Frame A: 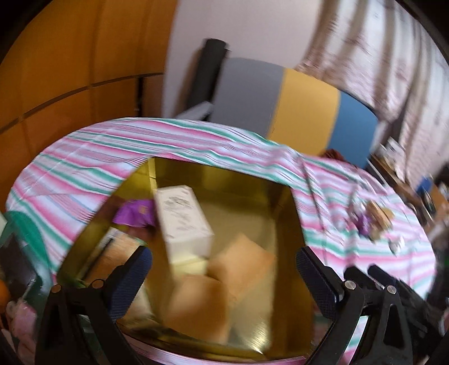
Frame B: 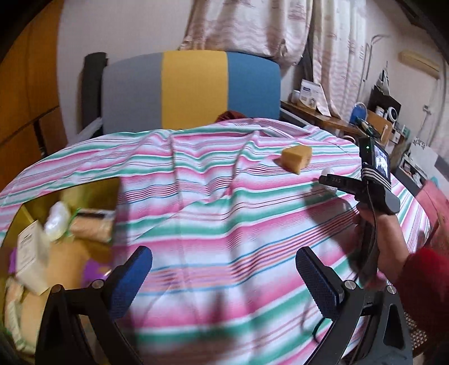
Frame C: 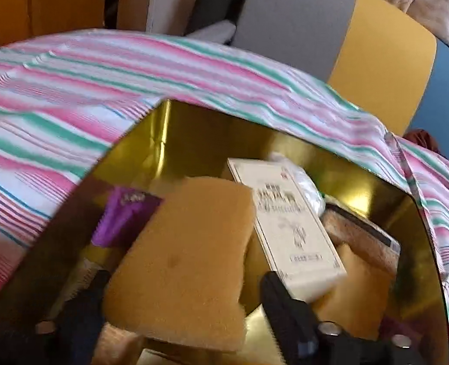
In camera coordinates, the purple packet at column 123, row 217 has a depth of 0.151 metres.
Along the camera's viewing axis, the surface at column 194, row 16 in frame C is 0.944 metres out.
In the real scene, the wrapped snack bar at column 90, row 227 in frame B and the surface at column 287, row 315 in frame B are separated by 0.276 metres, point to point.
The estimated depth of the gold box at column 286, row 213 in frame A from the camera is 0.285 metres.
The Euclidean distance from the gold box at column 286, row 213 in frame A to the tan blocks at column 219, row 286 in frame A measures 0.184 metres.
